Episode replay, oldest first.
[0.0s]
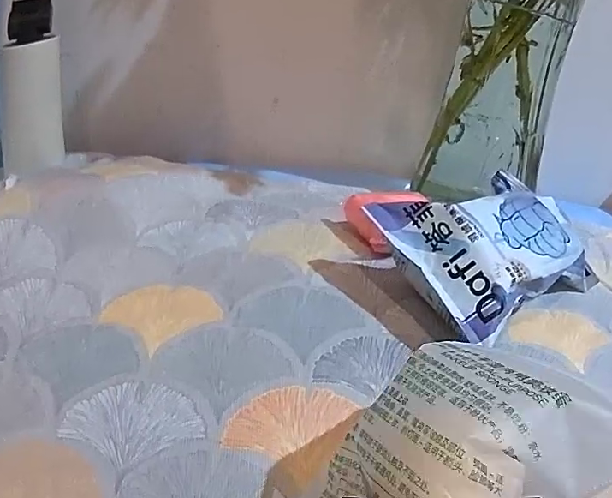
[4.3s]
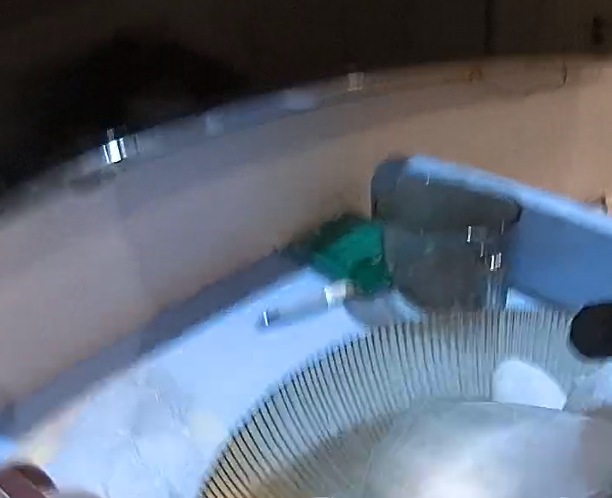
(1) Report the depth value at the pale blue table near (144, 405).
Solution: Approximately 0.326 meters.
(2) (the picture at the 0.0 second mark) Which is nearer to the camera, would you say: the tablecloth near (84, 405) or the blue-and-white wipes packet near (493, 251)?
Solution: It's the tablecloth.
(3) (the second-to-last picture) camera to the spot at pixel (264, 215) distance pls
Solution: The spot at pixel (264, 215) sits about 0.316 meters away.
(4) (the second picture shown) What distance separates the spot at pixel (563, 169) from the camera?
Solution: It's 0.818 meters away.
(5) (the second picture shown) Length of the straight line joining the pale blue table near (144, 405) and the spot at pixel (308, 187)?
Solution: Best guess: 0.261 meters.
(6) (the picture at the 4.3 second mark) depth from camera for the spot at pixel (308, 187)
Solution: Maybe 0.504 meters.
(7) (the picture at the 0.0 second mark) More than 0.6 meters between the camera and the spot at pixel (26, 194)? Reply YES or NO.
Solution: NO
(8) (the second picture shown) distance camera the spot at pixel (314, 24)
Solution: Roughly 0.327 meters from the viewpoint.
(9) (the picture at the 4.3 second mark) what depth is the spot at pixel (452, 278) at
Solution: The depth is 0.337 meters.
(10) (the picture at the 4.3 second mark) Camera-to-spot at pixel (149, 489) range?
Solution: Roughly 0.266 meters from the viewpoint.
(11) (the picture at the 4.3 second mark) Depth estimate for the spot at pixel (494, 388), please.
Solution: Looks like 0.263 meters.
